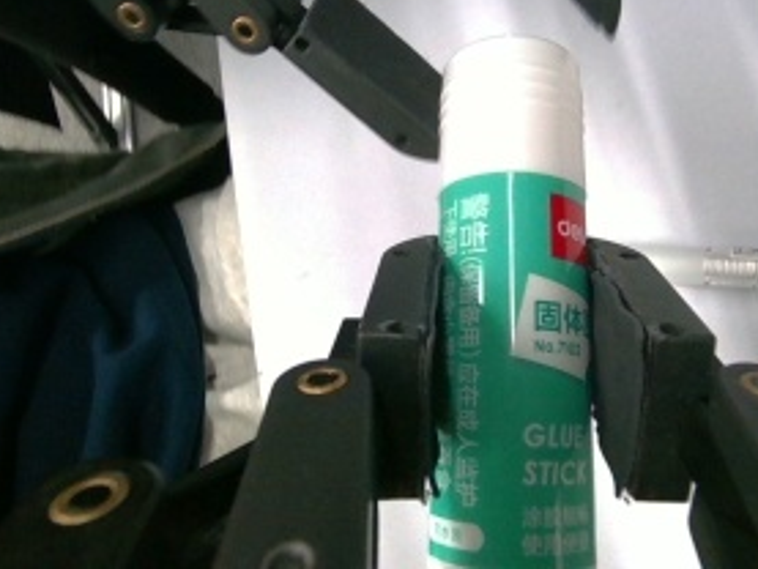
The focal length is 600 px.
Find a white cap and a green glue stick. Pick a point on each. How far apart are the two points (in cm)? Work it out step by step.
White cap: pixel (510, 97), depth ~ 8.5 cm
Green glue stick: pixel (510, 518), depth ~ 7.4 cm
Gap across the image ~ 5.5 cm
Depth gap = 8.5 - 7.4 = 1.1 cm
Total distance = sqrt(gap across the image**2 + depth gap**2) = sqrt(5.5**2 + 1.1**2) = 5.6 cm
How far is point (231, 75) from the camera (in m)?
0.290
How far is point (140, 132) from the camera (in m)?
1.384
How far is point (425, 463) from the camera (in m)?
0.071
